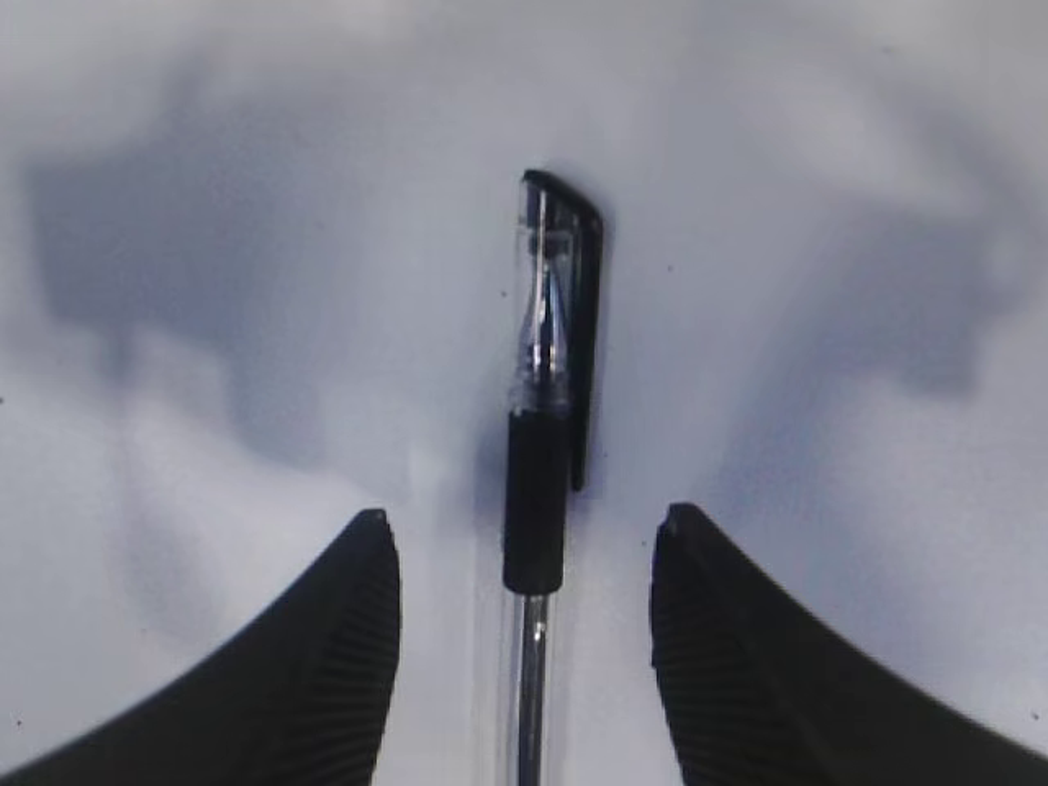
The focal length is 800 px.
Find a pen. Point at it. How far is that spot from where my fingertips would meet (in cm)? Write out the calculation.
Where the fingertips would meet: at (519, 531), depth ~ 12.1 cm
Pen: at (539, 459), depth ~ 12.9 cm
Forward = object depth - fingertip depth = 12.9 - 12.1 = 0.8 cm
Right of the fingertips ~ 0.3 cm
Down from the fingertips ~ -1.0 cm
Straight-line distance = sqrt(forward**2 + right**2 + down**2) = sqrt(0.8**2 + 0.3**2 + (-1.0)**2) = 1.3 cm
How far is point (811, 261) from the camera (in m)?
0.124
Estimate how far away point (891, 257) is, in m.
0.123
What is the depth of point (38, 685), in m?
0.163
